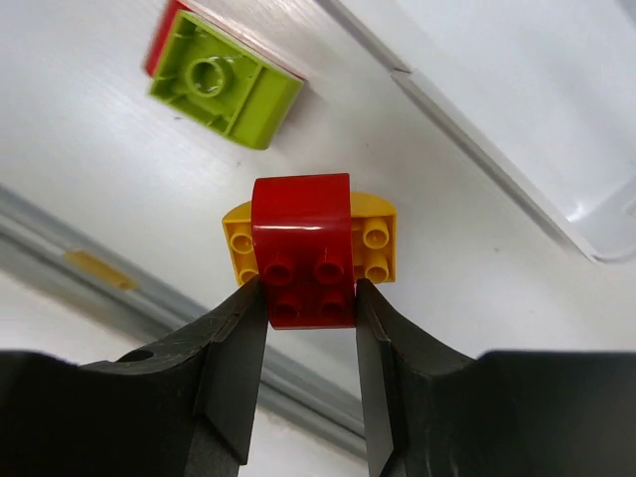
From the lens, pixel (291, 422) is about 10.7 inches away.
The camera sees pixel (617, 16) at a depth of 6.5 inches.
Pixel (212, 167) sits 7.7 inches from the camera.
Pixel (33, 319) sits 8.9 inches from the camera.
distance from pixel (212, 167) to pixel (291, 422) is roughly 7.3 inches
Straight-line distance, pixel (198, 56) to pixel (121, 436): 5.0 inches.
Measured from the camera, the farther of pixel (468, 335) and pixel (121, 436) is pixel (468, 335).
The range from the camera to pixel (198, 56) is 5.4 inches.
